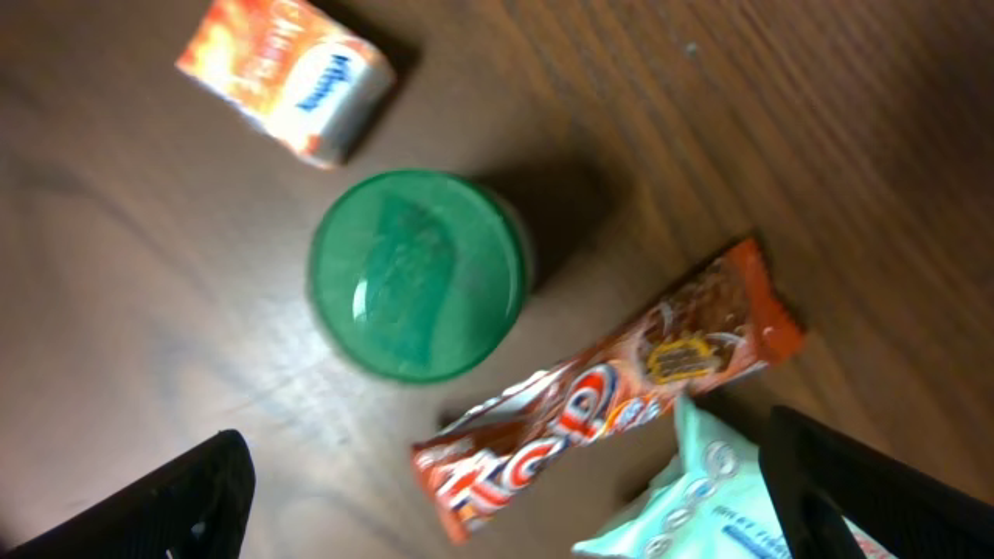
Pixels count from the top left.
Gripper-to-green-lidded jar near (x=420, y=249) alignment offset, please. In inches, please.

0.8 inches to the left, then 0.7 inches up

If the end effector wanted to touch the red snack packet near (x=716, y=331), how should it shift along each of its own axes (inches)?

3.6 inches to the right, then 1.3 inches down, then 4.1 inches forward

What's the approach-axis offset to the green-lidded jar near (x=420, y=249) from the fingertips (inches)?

2.4 inches

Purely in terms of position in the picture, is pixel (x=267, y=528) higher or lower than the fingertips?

lower

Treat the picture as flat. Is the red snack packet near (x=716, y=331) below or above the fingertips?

above

